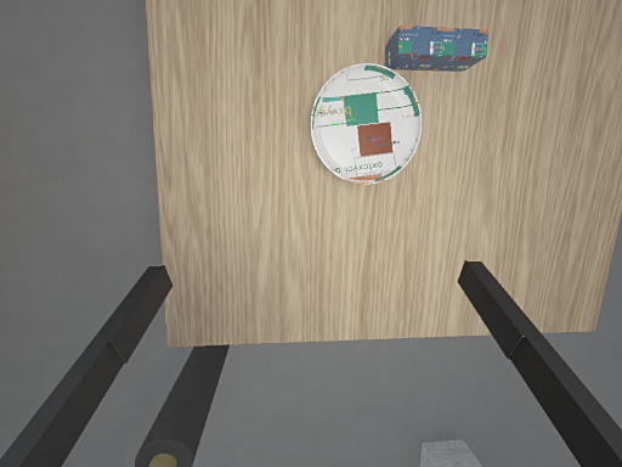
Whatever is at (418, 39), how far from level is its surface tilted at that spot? 0 deg
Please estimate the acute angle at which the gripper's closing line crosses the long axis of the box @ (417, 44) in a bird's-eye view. 0 deg
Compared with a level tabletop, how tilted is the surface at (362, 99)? 0 deg
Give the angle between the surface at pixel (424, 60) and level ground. 89 deg
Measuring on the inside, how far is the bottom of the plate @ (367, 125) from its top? 0.6 inches
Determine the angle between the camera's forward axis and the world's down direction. 12 deg
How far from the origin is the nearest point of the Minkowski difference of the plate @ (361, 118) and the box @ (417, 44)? 0.3 inches
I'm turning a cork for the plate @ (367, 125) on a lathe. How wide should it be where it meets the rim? 6.2 inches
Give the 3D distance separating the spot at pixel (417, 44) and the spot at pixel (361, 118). 4.3 inches
